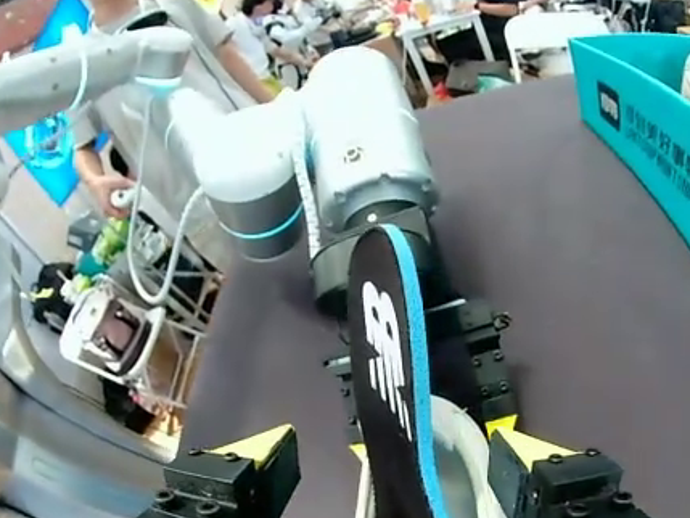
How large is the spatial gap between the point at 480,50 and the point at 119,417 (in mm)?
3492

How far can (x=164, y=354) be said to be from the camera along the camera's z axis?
1834 millimetres

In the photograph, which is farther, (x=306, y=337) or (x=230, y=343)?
(x=230, y=343)

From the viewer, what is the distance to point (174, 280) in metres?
1.956

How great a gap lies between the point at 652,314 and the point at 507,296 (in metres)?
0.139

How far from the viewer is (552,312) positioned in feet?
0.816

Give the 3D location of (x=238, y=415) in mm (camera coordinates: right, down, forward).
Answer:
(-130, 177, 353)

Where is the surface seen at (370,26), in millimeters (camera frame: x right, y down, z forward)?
(120, -1834, 2198)

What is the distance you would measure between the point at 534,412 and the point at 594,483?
17.6 cm

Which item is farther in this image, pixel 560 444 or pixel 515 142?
pixel 515 142

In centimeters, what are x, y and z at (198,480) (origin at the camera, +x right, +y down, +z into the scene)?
(-4.2, 5.6, 7.0)

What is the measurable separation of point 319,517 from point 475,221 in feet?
1.145

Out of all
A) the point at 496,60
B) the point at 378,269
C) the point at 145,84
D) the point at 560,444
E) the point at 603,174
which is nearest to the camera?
the point at 378,269

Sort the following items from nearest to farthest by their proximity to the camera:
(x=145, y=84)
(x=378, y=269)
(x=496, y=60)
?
(x=378, y=269)
(x=145, y=84)
(x=496, y=60)

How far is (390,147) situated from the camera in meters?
0.240

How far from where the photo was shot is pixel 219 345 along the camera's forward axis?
464 mm

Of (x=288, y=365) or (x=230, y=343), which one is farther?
(x=230, y=343)

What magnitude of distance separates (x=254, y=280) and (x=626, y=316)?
1.611ft

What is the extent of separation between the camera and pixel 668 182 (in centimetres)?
21.8

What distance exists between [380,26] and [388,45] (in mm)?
268

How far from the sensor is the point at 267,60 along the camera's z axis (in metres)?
2.325

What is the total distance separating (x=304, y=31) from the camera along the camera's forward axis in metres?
2.100

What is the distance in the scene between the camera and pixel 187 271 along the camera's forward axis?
6.759 ft
